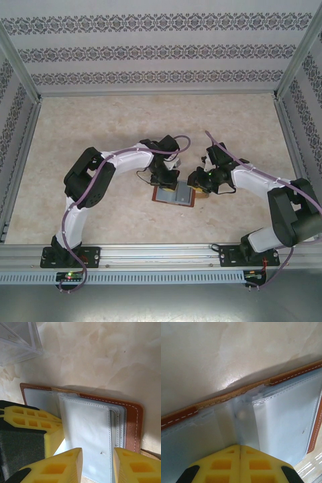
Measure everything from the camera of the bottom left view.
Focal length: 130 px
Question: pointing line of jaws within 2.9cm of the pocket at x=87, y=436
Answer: Yes

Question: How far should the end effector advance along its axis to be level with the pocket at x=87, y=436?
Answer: 1.2in

